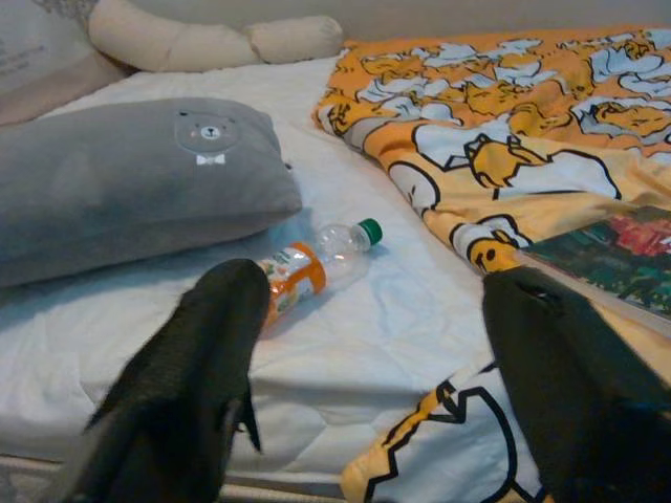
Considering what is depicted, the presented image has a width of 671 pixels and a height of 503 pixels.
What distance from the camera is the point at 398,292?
16.93 inches

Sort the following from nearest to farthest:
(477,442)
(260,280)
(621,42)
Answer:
(260,280) → (477,442) → (621,42)

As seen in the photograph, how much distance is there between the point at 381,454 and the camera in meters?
0.32

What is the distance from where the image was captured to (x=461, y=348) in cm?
36.0

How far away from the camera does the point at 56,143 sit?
0.43 metres

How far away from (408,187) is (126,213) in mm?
321

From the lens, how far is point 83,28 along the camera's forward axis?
124.4cm

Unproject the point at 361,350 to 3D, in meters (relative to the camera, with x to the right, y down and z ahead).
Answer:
(0.019, 0.083, 0.373)

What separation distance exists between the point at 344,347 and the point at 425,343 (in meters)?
0.07

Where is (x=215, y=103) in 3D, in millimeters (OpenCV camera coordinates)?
(-147, -180, 514)

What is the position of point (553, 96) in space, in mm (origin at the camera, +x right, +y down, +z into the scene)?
(391, -287, 784)

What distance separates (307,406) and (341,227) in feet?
0.60

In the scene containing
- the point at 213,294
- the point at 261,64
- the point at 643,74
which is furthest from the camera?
the point at 261,64

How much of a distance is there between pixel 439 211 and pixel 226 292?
0.43 m

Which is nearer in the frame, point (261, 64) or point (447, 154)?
point (447, 154)

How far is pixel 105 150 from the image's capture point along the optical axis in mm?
429

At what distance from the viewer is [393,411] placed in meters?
0.34

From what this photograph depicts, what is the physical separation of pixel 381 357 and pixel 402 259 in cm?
13.8

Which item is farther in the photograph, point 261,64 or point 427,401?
point 261,64

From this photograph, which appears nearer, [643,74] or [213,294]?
[213,294]

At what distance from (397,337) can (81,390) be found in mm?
288

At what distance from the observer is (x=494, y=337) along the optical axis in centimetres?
9.5

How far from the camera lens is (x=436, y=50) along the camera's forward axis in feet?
3.86
